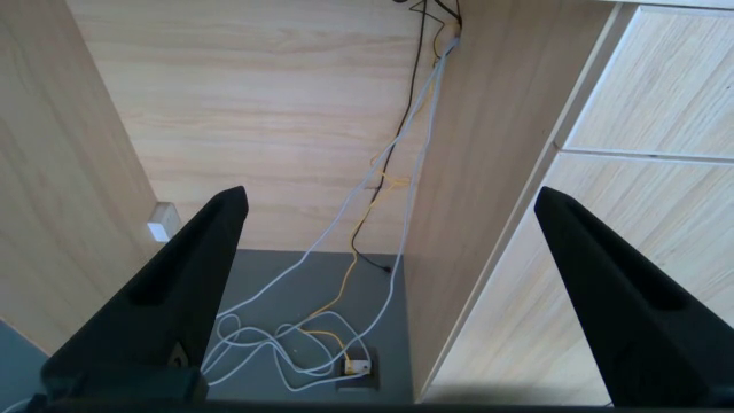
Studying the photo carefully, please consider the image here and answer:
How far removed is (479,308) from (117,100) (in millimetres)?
891

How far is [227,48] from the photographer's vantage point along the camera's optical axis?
797 mm

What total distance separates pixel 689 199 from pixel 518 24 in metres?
0.268

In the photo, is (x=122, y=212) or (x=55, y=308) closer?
(x=55, y=308)

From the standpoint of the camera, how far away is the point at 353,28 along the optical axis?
2.499ft

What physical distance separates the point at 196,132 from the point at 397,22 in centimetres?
53.5

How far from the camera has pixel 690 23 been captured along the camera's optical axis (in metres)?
0.277

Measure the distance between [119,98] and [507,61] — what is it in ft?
2.739

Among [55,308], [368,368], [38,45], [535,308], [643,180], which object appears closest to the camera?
[643,180]

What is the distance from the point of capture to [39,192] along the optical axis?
709 mm

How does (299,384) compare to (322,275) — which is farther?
(322,275)

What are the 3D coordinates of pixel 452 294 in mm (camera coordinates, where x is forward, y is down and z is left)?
(684, 133, -150)

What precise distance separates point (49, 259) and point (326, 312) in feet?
2.116

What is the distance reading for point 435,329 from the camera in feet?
2.627

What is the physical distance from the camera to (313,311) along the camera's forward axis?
1126 mm

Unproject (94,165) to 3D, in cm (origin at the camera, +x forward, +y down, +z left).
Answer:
(83.8, -11.3, 58.1)

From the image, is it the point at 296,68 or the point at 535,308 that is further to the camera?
the point at 296,68

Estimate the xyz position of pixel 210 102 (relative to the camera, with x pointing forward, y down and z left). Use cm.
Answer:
(88.7, -26.2, 35.4)

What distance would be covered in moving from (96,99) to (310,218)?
57.8cm

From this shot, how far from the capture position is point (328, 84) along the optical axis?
84.8cm

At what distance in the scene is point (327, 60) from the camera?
809 mm

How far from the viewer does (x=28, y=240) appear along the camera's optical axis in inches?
27.31

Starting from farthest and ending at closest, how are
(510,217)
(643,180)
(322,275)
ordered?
(322,275) > (510,217) > (643,180)
